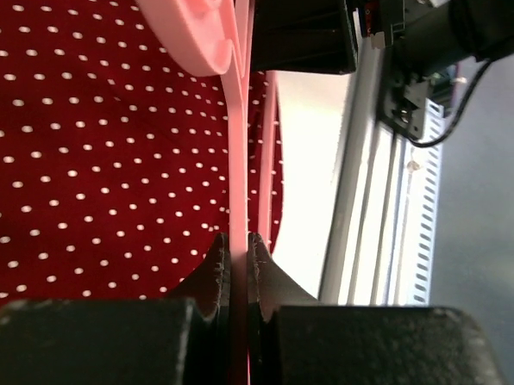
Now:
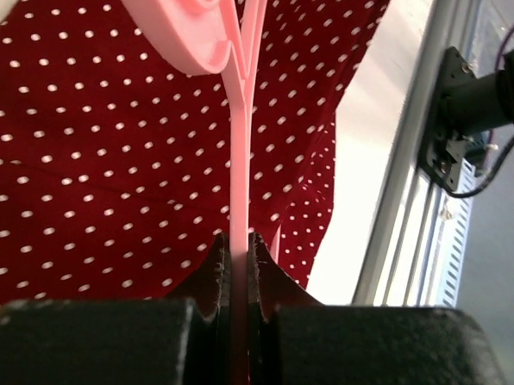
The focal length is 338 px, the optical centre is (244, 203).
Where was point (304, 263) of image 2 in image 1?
hidden
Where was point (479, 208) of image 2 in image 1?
[450, 149]
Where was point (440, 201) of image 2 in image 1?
[405, 152]
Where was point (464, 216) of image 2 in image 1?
[434, 162]
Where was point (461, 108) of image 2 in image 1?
[417, 47]
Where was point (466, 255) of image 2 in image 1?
[439, 202]
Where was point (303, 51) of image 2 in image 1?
hidden
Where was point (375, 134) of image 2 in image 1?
[324, 95]
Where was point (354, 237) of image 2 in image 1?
[313, 211]
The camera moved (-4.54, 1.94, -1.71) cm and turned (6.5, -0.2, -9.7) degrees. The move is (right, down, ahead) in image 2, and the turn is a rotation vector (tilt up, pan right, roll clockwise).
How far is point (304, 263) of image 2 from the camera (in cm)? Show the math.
Same point in image 1: hidden, so can't triangulate
Depth by eye ≈ 26.1 cm
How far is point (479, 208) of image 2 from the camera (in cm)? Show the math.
Same point in image 1: (450, 149)
Lens distortion: small
Without the rotation = (450, 149) rotated by (-6.5, 0.2, 9.7) degrees = (453, 223)
Parallax in x = 453 - 479 = -26 px
Pixels from centre = 453 - 244 = 209 px
Depth = (focal length * move right - pixels from centre * move ahead) / parallax = (338 * (-4.54) - 209 * (-1.71)) / (-26) = (-1534.52 - (-357.39)) / (-26) = -1177.13 / (-26) = 45.3 cm
